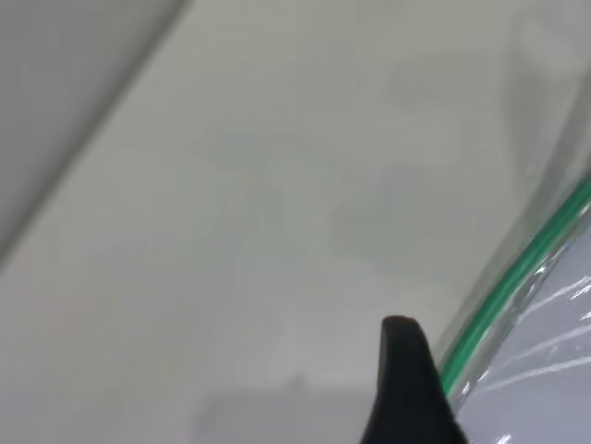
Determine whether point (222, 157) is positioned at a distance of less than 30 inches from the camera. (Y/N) Y
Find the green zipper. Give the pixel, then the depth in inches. (512, 282), 11.7 inches
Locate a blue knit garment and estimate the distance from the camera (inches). Not in frame
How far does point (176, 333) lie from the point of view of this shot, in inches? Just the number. 11.7
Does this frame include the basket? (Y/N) N
